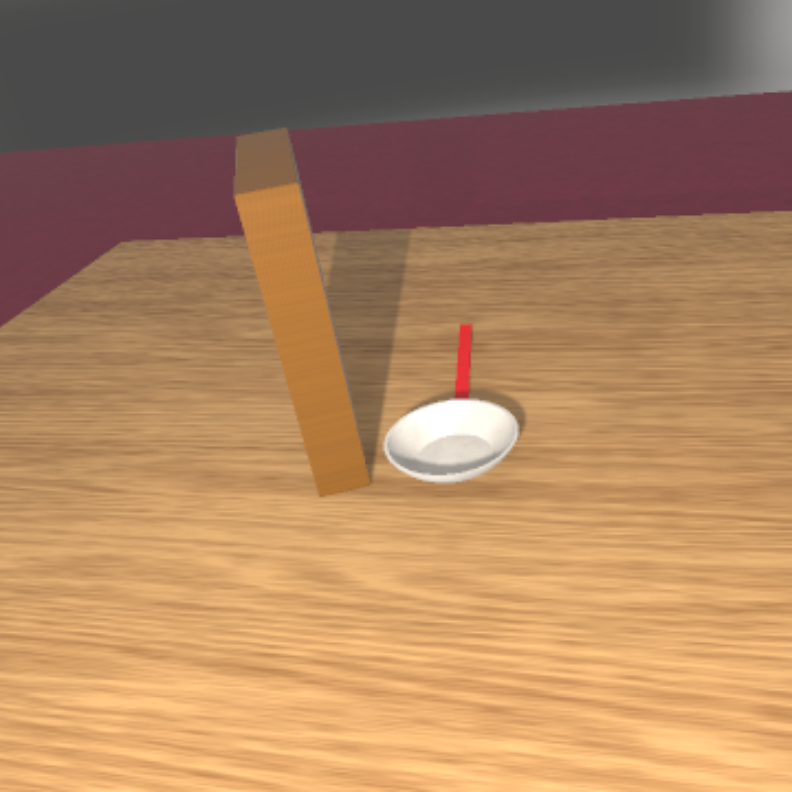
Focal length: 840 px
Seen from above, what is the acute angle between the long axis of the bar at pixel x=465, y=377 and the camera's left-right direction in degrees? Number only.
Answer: 84
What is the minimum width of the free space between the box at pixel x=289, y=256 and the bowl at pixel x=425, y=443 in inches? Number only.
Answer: 0.6
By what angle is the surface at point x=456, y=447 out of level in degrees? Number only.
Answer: 0
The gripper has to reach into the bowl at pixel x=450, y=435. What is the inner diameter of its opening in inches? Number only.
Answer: 3.9
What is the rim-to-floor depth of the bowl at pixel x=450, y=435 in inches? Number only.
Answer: 0.8
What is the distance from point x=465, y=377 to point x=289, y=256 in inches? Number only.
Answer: 10.1
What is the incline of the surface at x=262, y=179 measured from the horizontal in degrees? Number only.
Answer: 1
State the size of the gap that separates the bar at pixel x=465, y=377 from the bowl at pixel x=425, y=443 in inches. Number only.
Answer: 1.1
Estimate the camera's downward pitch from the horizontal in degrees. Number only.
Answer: 31
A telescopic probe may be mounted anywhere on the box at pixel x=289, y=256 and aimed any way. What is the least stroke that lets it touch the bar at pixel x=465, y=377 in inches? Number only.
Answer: 3.2
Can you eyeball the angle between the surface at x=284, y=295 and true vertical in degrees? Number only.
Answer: 0
